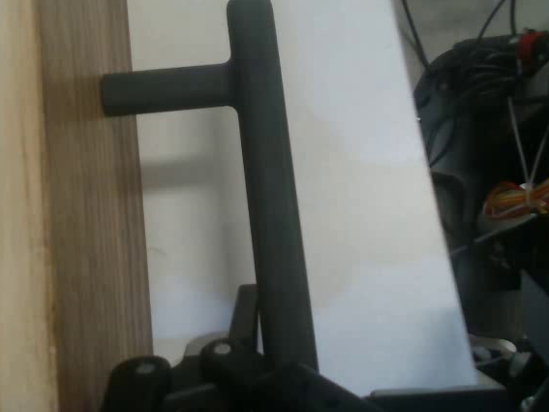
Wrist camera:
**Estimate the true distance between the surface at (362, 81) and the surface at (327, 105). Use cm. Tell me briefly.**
The surface at (362, 81) and the surface at (327, 105) are 2.0 cm apart.

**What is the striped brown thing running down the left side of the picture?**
It is a wood-grained edge of a board or panel.

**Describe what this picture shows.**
A dark bar-shaped handle stands out from a wood-edged panel above a pale surface, with dark gripper parts at the bottom and tangled wires on the right.

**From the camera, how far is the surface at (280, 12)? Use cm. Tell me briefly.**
From where the picture was taken, the surface at (280, 12) is about 26.7 cm away.

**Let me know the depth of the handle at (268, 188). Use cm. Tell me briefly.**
Along the camera's viewing axis, the handle at (268, 188) is 15.9 cm out.

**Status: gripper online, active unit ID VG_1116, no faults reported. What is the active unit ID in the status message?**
VG_1116

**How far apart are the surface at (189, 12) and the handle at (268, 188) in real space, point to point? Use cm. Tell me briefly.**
Measured point to point, the surface at (189, 12) and the handle at (268, 188) are 13.9 cm apart.

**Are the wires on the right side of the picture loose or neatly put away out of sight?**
Loose and exposed

